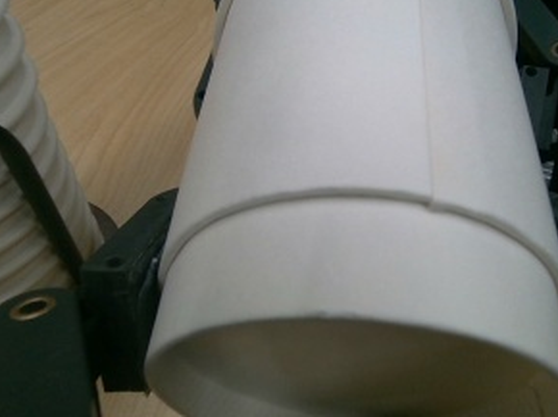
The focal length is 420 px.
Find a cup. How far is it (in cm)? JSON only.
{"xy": [355, 129], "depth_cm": 5.9}
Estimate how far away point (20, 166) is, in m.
0.121
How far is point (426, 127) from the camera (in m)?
0.061
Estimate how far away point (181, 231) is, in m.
0.064
